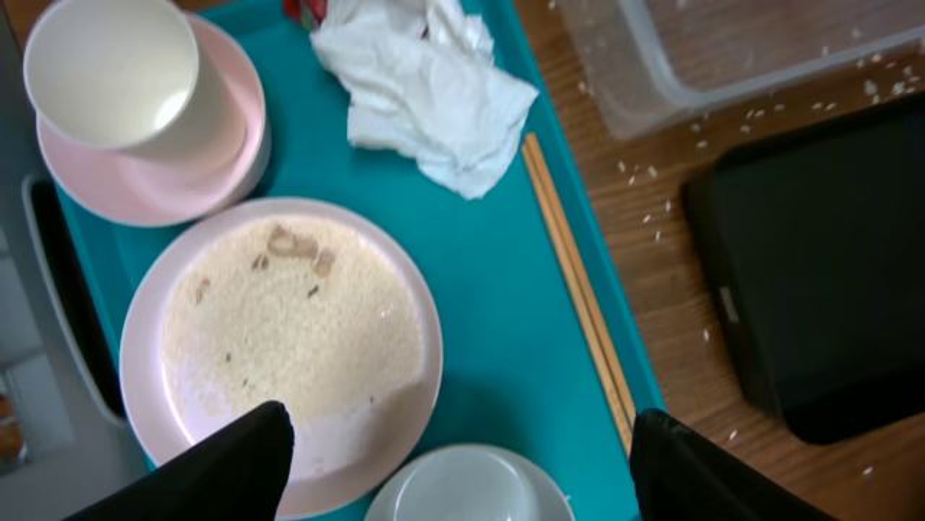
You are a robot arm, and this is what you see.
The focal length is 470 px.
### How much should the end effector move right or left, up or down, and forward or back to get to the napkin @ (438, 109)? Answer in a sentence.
From the current fingertip position, the napkin is reached by moving 1.4 centimetres left, 3.0 centimetres up and 22.1 centimetres forward.

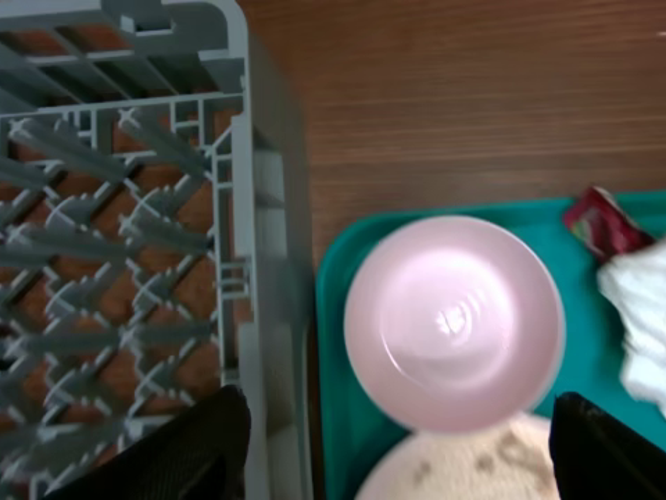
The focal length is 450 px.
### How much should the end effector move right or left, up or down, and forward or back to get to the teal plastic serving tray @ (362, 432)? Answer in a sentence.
From the current fingertip position, the teal plastic serving tray is reached by moving 2.4 centimetres left, 15.6 centimetres down and 13.4 centimetres forward.

